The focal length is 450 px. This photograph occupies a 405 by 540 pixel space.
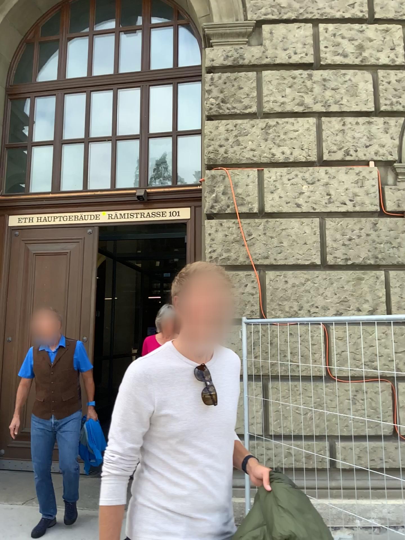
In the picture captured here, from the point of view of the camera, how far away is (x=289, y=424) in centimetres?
398

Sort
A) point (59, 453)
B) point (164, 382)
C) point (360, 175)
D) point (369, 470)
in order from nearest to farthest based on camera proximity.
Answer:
point (164, 382)
point (59, 453)
point (369, 470)
point (360, 175)

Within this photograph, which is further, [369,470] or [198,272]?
[369,470]

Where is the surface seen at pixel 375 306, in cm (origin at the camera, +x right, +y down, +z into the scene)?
(158, 34, 412)

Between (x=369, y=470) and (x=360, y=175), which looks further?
(x=360, y=175)

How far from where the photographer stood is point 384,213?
427cm

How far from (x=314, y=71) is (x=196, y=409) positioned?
4.00 meters

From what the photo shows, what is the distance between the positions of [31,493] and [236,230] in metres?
3.42

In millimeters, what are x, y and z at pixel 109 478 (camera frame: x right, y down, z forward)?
(-298, 669, 1428)

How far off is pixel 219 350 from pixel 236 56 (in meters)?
3.79

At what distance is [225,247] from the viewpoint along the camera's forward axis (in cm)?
425

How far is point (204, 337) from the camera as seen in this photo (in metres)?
1.59

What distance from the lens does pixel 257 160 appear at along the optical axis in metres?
4.38

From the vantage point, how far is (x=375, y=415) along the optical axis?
3959 mm

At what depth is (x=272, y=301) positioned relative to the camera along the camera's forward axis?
4137 mm

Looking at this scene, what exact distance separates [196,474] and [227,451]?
0.15 m

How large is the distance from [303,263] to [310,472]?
1846mm

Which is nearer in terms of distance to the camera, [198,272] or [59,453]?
[198,272]

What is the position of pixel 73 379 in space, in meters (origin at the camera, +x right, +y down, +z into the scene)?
(-1.07, 0.92, 3.70)

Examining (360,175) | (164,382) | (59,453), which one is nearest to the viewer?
(164,382)

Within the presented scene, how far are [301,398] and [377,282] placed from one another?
127cm

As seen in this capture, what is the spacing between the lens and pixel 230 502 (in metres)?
1.53

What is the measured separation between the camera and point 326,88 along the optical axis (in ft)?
14.7
